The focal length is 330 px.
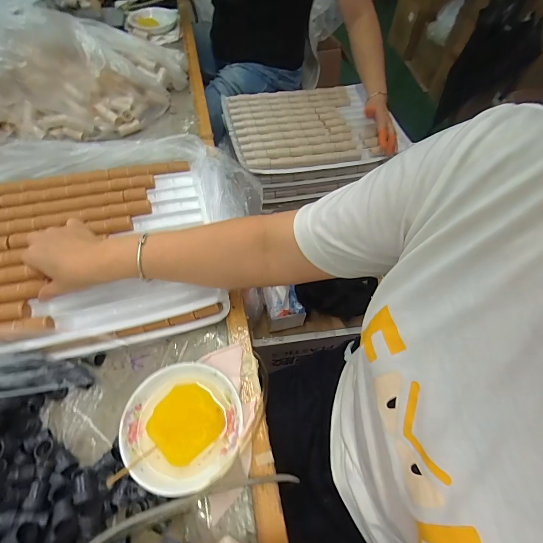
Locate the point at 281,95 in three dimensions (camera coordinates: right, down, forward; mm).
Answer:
(29, -491, 909)

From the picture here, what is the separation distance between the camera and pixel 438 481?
219 mm

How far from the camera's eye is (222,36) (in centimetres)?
106.9

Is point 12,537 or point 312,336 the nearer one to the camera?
point 12,537

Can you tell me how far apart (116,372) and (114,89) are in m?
0.60

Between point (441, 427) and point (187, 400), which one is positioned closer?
point (441, 427)

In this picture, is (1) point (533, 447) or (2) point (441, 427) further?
(2) point (441, 427)

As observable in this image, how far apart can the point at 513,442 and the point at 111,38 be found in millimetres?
909

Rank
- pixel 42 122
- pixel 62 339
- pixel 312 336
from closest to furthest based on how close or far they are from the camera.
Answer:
1. pixel 62 339
2. pixel 42 122
3. pixel 312 336

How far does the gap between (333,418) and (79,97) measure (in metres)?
0.76

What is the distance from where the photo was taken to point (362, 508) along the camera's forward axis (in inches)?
13.64

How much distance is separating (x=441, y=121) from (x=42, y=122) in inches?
71.59

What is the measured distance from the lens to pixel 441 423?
219 mm

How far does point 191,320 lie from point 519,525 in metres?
0.37

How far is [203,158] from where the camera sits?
0.57 metres

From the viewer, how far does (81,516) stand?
0.31 meters

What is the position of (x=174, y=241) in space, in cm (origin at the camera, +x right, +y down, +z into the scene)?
(-11.5, -3.6, 38.2)

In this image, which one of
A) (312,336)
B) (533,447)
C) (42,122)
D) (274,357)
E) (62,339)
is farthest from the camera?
(274,357)

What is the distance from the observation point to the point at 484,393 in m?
0.20

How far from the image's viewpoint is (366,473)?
1.146 ft

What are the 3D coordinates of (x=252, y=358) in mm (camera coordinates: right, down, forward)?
(-24, 112, 419)

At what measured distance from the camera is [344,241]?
11.83 inches

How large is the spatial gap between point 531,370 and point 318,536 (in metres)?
0.36
